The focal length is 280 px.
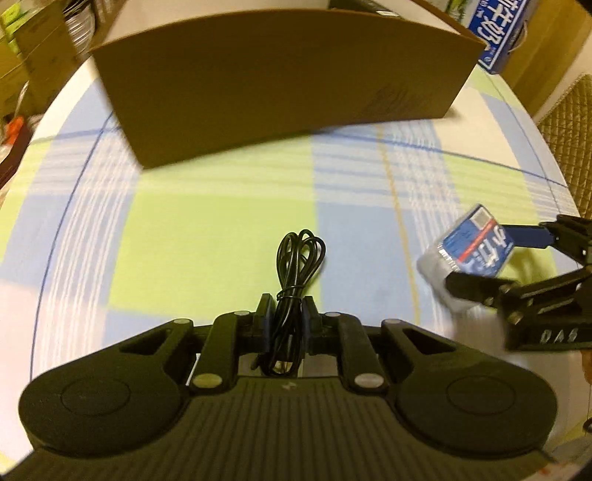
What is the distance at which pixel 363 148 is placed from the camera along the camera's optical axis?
23.7cm

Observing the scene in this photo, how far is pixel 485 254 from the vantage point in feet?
0.55

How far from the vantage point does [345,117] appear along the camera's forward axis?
231 mm

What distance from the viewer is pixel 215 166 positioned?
213mm

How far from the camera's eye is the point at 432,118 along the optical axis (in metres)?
0.27

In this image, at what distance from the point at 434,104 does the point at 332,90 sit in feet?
0.44

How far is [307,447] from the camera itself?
0.134ft

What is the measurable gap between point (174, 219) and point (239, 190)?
0.05 meters

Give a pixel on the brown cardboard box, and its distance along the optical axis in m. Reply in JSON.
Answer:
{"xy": [281, 81], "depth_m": 0.174}

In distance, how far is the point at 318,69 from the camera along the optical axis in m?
0.17

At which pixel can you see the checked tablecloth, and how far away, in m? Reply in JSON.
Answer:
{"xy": [207, 237], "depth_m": 0.188}

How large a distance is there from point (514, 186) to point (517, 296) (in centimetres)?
21.9

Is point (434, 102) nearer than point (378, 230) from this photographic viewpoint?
No

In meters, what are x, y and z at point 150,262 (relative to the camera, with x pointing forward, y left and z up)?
(0.175, 0.098, -0.018)

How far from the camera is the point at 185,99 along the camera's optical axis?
15.9cm

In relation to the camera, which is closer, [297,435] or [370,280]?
[297,435]

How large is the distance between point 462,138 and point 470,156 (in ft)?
0.09

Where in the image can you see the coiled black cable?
(296, 266)

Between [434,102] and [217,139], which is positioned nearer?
[217,139]

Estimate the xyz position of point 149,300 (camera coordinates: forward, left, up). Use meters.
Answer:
(0.165, 0.094, -0.043)
